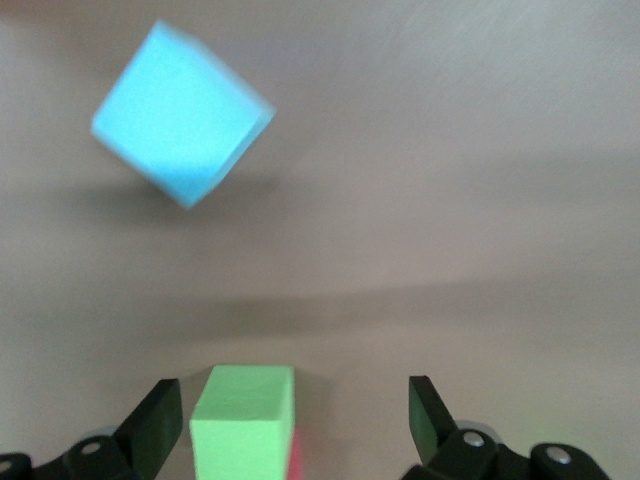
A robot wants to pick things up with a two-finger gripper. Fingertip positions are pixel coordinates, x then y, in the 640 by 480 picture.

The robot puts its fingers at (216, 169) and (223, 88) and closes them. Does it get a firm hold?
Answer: No

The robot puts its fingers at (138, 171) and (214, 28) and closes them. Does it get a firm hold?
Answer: Yes

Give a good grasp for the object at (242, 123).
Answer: [[178, 30], [228, 198]]

